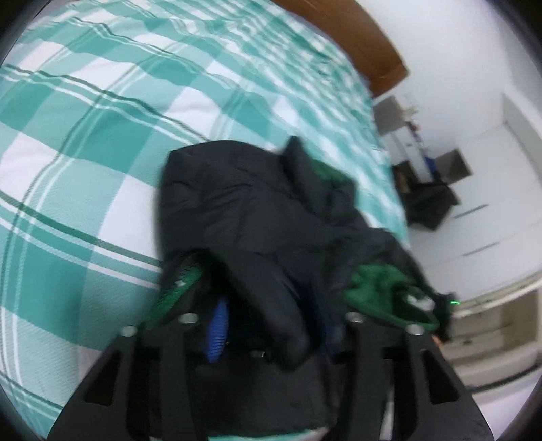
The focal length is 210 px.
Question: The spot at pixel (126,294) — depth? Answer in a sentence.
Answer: The spot at pixel (126,294) lies at roughly 5.7 inches from the camera.

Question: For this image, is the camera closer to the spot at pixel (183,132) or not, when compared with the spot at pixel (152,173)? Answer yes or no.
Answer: no

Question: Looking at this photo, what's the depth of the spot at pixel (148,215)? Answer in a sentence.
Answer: The spot at pixel (148,215) sits 7.1 inches from the camera.

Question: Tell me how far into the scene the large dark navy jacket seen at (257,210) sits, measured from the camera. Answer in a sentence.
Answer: In this image, the depth of the large dark navy jacket seen at (257,210) is roughly 8.5 inches.

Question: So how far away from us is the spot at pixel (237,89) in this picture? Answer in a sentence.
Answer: The distance from the camera to the spot at pixel (237,89) is 13.3 inches.

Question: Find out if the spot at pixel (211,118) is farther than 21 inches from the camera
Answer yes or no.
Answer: no

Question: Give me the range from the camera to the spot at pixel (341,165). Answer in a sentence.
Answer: The camera is separated from the spot at pixel (341,165) by 20.9 inches.

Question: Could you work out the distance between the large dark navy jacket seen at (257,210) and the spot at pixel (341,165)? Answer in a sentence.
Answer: The large dark navy jacket seen at (257,210) and the spot at pixel (341,165) are 15.8 inches apart.

